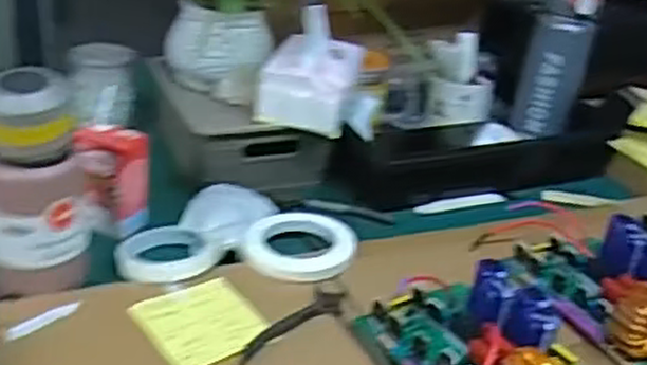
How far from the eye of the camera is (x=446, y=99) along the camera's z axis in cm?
109.3

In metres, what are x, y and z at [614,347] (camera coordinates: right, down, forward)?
(0.258, 0.146, 0.736)

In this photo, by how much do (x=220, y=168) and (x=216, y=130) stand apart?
4.9 cm

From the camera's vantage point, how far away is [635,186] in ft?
3.37

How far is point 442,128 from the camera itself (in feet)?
3.65

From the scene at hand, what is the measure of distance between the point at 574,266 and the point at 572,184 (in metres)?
0.26

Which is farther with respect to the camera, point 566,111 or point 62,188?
point 566,111

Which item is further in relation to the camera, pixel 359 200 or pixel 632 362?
pixel 359 200

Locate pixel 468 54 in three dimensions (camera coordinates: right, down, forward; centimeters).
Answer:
(19.0, -16.8, 107.2)

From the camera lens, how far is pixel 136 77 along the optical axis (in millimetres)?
1040

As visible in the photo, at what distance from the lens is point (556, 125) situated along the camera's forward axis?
1.06m

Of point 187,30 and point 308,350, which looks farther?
point 187,30

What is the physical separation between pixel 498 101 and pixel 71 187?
2.094 feet

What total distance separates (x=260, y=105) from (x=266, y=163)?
0.229ft

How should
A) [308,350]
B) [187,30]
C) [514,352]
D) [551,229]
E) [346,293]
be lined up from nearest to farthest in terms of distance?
1. [514,352]
2. [308,350]
3. [346,293]
4. [551,229]
5. [187,30]

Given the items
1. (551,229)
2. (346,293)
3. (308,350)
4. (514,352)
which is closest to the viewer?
(514,352)

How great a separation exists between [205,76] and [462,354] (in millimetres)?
471

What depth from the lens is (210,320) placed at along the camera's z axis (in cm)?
72.1

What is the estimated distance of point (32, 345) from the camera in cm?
67.7

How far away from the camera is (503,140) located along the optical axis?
3.218 ft

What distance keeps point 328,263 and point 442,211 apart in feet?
0.66

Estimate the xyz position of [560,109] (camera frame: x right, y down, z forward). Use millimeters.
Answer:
(304, -94, 1052)

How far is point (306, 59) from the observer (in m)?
0.89
